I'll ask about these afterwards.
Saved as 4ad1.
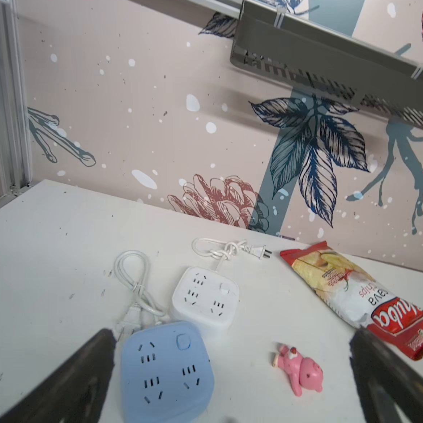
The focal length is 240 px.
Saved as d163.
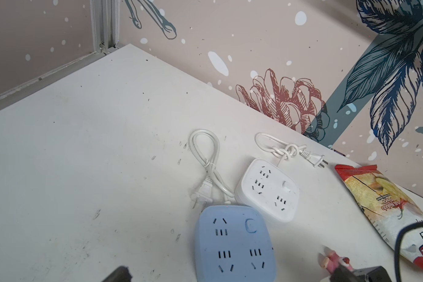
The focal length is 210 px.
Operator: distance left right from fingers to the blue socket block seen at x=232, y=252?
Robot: 0.6 cm to the right.
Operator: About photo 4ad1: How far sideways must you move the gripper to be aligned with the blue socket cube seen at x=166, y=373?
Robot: 7.1 cm to the left.
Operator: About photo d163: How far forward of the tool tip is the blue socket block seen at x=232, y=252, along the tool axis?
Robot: 11.2 cm.
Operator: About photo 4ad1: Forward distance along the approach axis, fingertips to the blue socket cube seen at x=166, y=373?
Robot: 10.4 cm.
